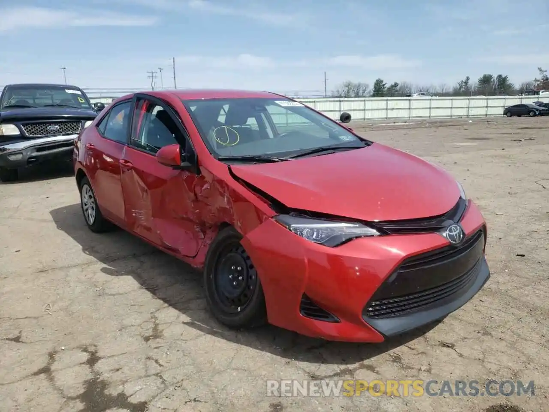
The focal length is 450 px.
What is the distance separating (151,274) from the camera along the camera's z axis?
405 cm

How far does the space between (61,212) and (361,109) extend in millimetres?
40027

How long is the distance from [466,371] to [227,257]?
155 centimetres

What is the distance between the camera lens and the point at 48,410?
2.29 meters

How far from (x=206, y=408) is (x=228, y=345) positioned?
0.59 m

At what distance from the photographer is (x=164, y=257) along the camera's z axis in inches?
176

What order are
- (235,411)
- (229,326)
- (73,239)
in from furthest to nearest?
1. (73,239)
2. (229,326)
3. (235,411)

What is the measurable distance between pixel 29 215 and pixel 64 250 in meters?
1.97

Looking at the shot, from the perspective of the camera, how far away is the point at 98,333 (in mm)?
3047

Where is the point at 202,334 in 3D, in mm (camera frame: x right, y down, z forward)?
(-474, 846, 2975)

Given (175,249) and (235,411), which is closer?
(235,411)

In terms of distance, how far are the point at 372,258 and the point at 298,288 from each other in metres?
0.42

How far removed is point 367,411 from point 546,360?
1.15 m

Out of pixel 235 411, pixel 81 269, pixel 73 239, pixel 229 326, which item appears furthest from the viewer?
pixel 73 239

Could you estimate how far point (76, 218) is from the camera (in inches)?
240

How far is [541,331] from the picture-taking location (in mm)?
2855

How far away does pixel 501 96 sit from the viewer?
50938 mm

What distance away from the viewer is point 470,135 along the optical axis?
19188 millimetres

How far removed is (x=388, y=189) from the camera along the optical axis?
2.72 m

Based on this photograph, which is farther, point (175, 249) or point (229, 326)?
point (175, 249)

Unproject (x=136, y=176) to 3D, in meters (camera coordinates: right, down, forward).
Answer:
(-1.20, -0.26, 3.93)

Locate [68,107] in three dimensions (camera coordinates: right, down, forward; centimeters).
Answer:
(-439, -210, 968)

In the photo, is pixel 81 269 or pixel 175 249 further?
pixel 81 269
